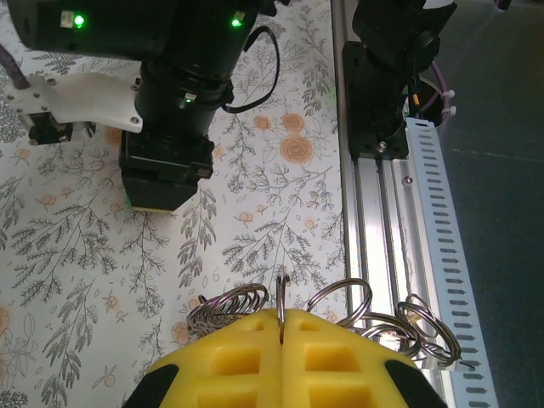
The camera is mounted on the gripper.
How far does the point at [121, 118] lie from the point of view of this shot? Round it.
22 centimetres.

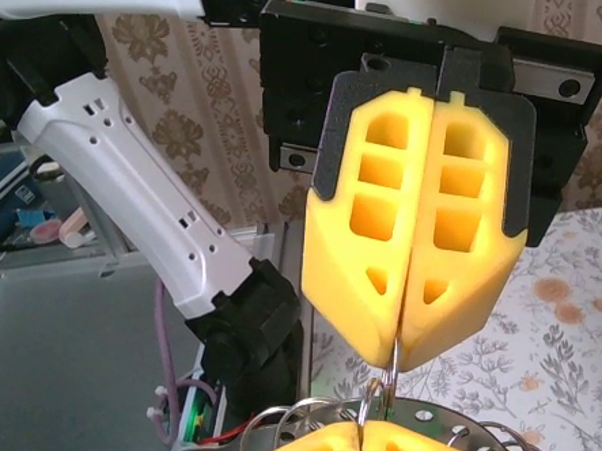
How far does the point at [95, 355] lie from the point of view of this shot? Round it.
64 centimetres.

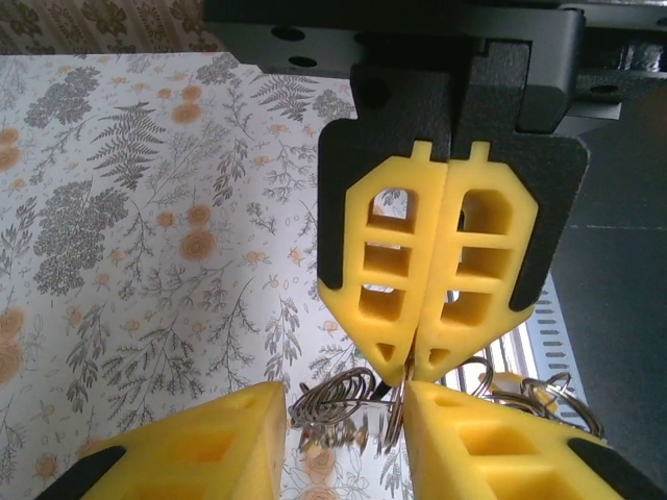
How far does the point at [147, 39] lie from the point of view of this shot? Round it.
68 centimetres.

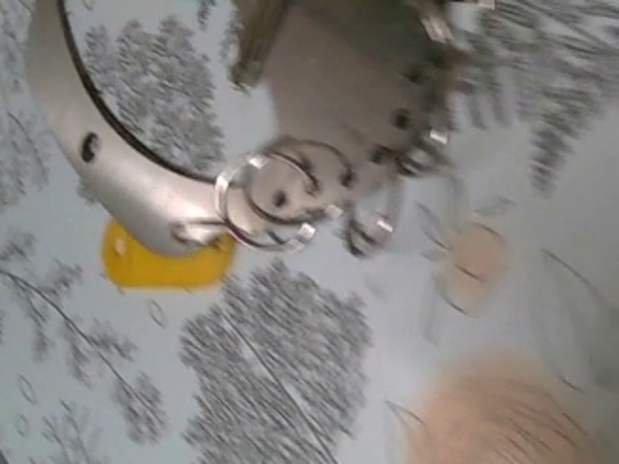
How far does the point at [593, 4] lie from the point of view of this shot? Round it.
13 centimetres.

